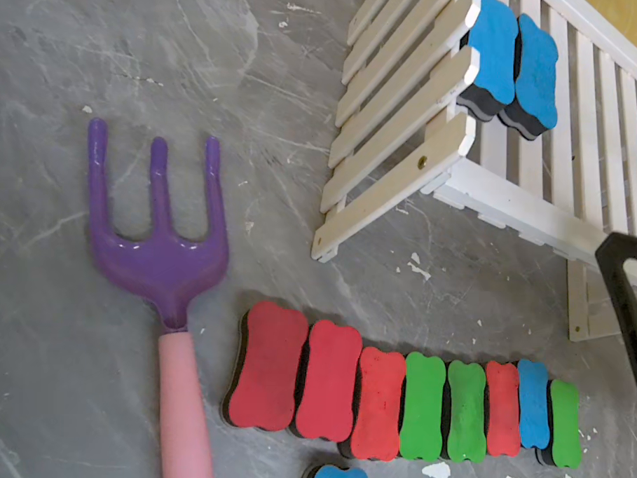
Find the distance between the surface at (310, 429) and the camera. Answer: 29.2 centimeters.
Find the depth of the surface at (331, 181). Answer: 35.6 centimeters.
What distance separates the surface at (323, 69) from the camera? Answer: 40.6 centimeters.
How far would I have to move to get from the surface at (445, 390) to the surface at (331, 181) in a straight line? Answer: 17.1 centimeters.
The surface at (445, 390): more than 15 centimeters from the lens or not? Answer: Yes.
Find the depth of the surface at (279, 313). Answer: 31.0 centimeters.
